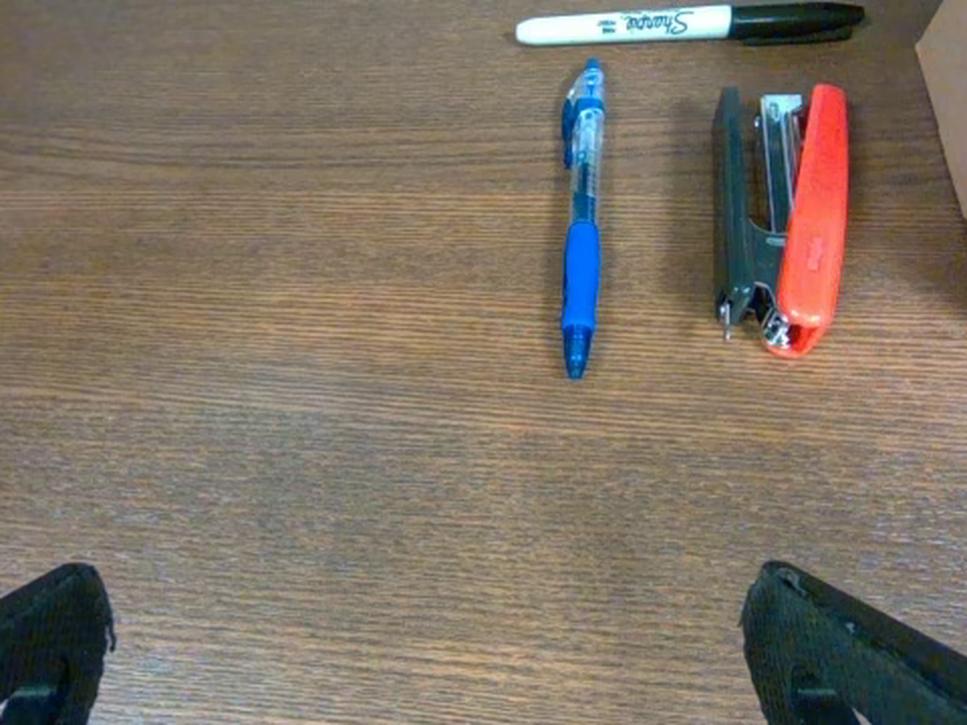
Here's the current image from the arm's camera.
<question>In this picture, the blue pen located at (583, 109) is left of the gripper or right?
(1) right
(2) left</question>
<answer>1</answer>
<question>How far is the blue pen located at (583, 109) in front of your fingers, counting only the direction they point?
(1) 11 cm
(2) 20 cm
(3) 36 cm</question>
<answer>2</answer>
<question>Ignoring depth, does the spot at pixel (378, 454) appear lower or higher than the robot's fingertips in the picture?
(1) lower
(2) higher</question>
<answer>2</answer>
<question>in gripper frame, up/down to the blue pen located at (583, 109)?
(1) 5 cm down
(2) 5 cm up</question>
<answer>2</answer>
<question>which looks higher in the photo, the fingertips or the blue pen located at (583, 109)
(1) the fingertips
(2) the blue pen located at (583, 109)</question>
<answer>2</answer>
